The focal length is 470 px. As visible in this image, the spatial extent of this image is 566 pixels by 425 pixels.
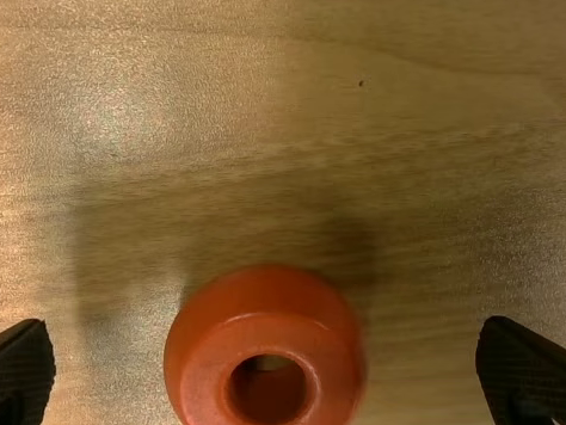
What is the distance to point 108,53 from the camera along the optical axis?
0.090m

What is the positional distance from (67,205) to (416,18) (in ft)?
0.271

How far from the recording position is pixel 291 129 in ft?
0.320

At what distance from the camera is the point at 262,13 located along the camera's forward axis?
90 mm

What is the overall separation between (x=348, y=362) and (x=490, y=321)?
0.027 m

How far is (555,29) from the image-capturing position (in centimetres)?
9.4

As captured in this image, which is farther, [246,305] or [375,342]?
[375,342]

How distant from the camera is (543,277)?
11.3 cm

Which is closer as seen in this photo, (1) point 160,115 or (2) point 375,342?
(1) point 160,115

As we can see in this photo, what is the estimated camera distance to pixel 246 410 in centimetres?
9.6

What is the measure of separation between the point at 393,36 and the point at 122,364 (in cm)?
9.7

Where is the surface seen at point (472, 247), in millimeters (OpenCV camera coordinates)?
(43, 8, 109)

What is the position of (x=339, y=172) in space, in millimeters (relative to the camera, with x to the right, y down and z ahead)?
(12, -9, 101)

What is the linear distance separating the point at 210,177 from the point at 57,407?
0.071 meters

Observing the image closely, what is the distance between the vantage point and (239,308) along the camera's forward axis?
8.9 centimetres

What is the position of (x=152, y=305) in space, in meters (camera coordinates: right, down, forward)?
(-0.030, 0.021, 0.108)

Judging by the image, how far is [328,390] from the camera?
94mm

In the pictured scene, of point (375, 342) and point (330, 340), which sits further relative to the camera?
point (375, 342)

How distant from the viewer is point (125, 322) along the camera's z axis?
0.359ft

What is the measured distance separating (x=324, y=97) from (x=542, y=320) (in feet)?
0.250

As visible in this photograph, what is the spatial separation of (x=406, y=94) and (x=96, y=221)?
72 millimetres
